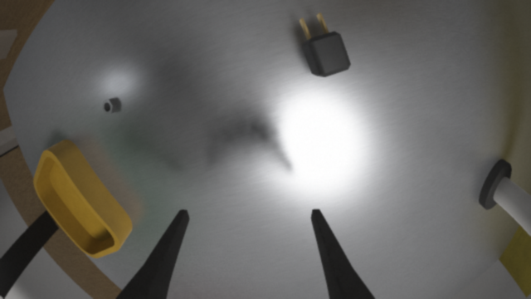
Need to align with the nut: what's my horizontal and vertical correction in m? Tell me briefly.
Correction is 0.129 meters left and 0.073 meters up.
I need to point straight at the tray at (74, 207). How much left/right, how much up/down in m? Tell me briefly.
Slide 0.258 meters left and 0.055 meters down.
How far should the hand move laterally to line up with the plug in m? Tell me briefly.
0.047 meters right, more or less.
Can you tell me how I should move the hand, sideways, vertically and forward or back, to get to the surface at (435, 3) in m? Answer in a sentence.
Move the gripper 0.170 meters right, 0.176 meters up and 0.045 meters forward.
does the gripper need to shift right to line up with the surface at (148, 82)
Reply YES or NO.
NO.
